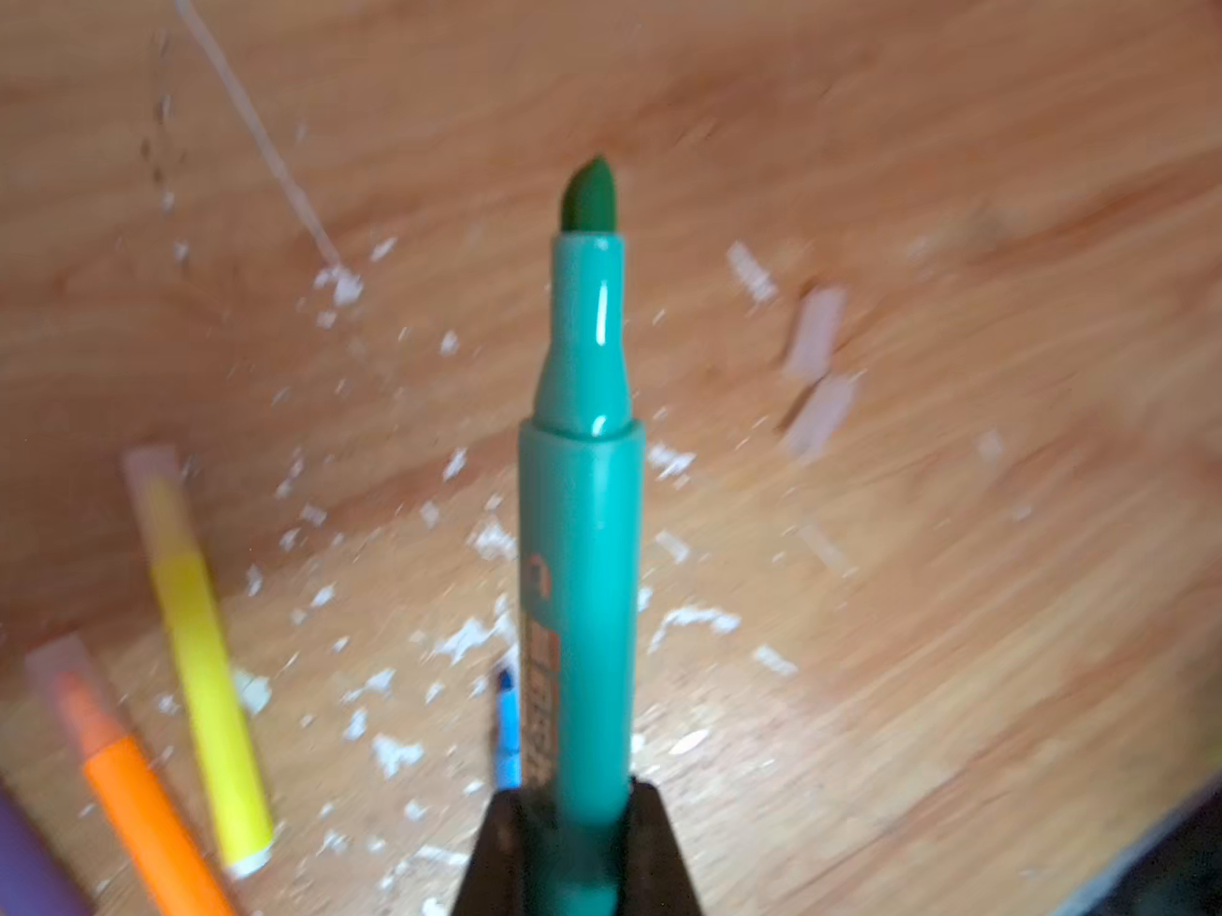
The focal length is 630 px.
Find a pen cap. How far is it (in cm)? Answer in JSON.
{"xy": [64, 673], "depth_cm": 19.7}
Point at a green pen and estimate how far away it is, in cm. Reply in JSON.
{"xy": [582, 790], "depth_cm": 6.8}
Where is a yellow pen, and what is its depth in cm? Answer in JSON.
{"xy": [151, 470], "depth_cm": 21.7}
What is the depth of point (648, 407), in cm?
26.2
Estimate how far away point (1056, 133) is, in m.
0.336
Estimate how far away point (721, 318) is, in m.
0.275
